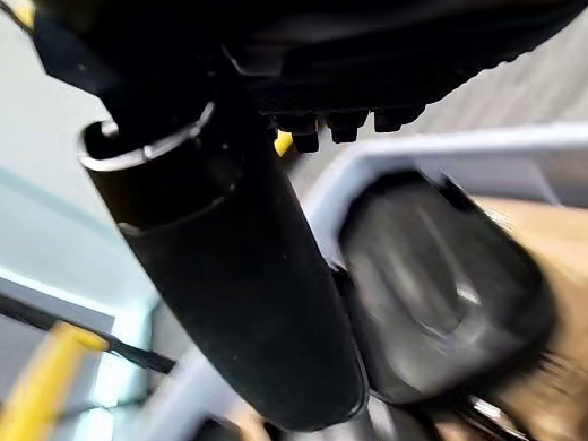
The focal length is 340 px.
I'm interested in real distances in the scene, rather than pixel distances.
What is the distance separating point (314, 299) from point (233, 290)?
1.9cm

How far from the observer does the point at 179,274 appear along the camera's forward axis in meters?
0.064

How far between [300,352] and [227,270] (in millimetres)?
28

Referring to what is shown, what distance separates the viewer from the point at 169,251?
0.201ft

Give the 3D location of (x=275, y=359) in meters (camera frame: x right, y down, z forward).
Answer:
(-0.004, 0.031, 0.075)

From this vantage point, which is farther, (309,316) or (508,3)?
(309,316)

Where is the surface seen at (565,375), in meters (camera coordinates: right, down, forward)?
(0.131, 0.075, 0.155)

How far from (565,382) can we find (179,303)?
0.609 ft

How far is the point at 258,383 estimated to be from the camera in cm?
8.0

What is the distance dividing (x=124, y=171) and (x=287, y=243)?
0.031 meters

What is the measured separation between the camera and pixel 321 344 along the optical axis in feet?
0.255

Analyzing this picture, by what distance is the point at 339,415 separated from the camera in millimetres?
91

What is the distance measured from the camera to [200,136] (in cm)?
5.4

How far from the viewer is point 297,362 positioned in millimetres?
77

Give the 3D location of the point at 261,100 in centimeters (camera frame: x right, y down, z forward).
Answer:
(-0.6, -2.4, 7.0)

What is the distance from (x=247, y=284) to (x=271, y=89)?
38 mm

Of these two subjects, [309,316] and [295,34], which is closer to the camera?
[295,34]

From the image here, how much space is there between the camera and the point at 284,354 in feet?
0.247

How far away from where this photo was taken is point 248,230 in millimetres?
61

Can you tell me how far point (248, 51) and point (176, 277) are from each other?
0.136ft
